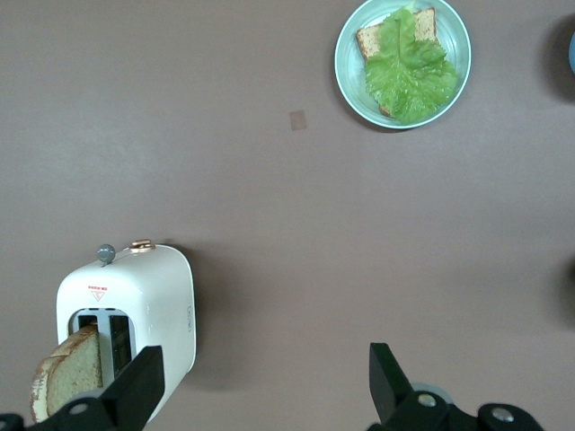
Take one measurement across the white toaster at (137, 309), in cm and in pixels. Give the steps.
Actual size ≈ 18.7 cm
Edge pixels: (101, 358), (181, 252)
Apparent size = sqrt((181 - 101)^2 + (358 - 252)^2) = 133 px
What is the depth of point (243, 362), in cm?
60.2
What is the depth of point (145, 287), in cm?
44.1
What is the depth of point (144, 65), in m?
0.55
